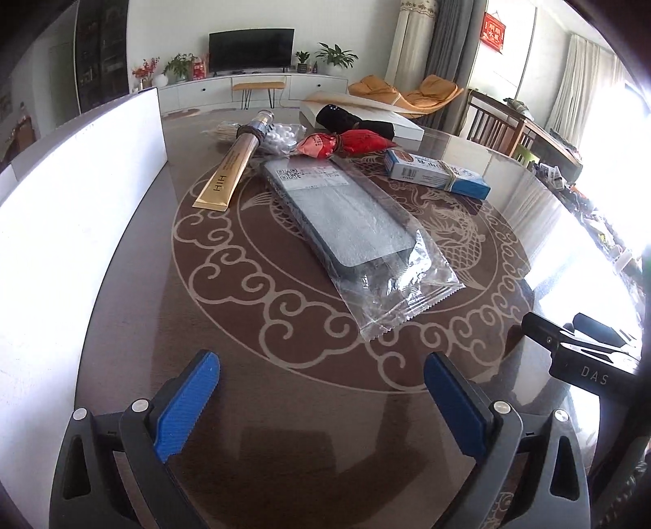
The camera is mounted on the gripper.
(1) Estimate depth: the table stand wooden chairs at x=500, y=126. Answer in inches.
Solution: ~55.5 inches
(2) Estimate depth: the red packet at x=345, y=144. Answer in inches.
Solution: ~9.2 inches
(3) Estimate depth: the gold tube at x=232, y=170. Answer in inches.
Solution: ~7.8 inches
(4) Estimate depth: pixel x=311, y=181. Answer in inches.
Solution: ~8.1 inches
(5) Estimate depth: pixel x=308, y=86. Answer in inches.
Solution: ~79.8 inches
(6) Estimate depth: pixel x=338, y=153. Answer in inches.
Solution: ~11.1 inches
